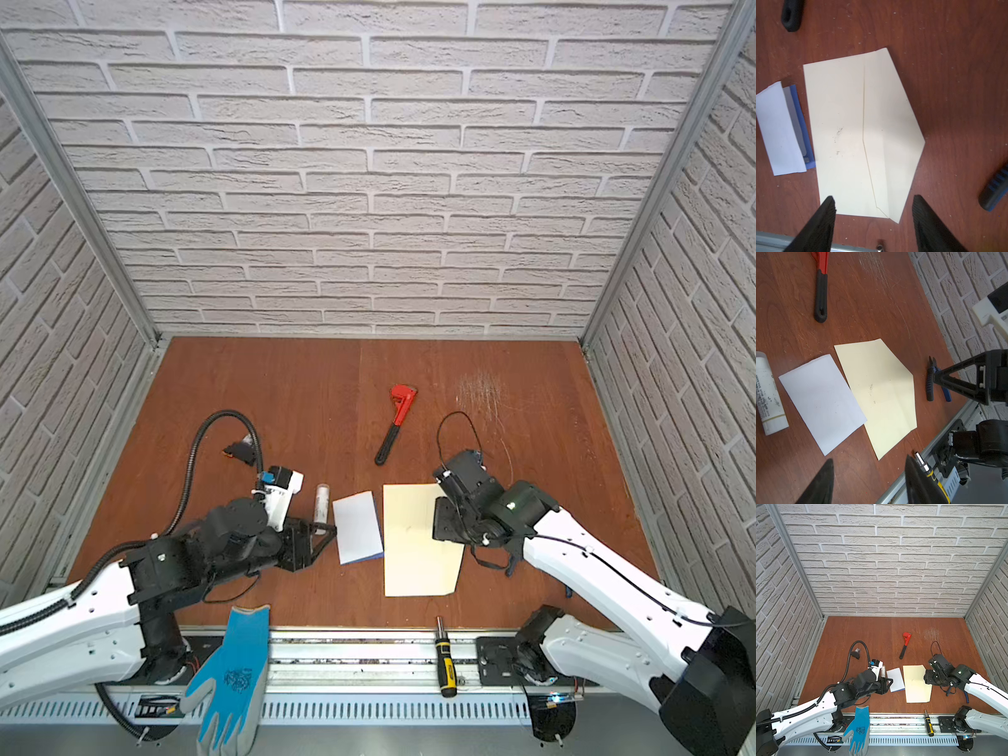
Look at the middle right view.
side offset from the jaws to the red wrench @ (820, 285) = 95 mm to the left
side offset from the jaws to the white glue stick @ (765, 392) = 126 mm to the left
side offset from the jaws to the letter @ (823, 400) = 75 mm to the left
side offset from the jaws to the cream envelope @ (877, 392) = 19 mm to the right
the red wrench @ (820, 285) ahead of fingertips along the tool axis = 274 mm
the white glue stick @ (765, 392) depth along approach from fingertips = 89 mm
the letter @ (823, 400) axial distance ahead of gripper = 134 mm
